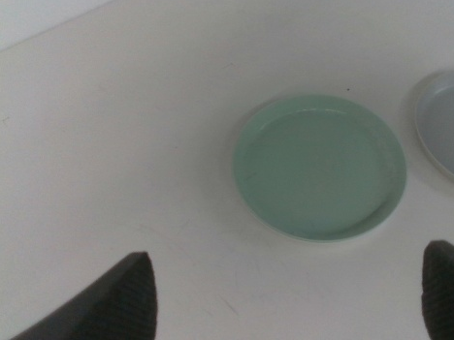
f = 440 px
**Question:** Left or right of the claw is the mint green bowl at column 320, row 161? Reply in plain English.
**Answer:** For the mint green bowl, it's right.

